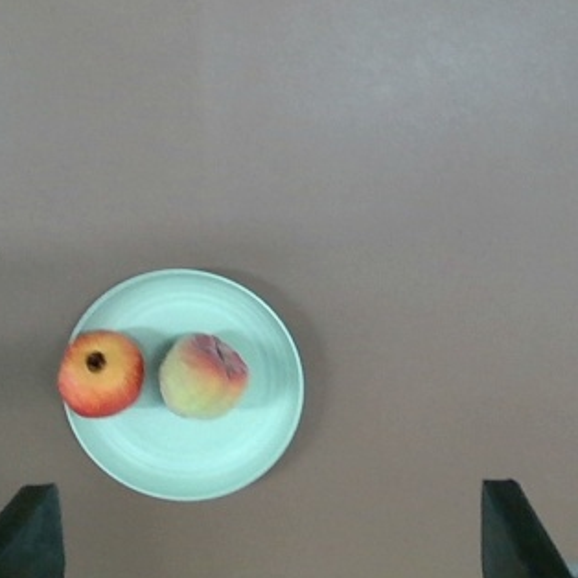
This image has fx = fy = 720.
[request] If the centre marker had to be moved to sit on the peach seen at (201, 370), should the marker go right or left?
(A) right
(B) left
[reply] B
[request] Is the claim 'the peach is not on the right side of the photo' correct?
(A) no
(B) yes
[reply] B
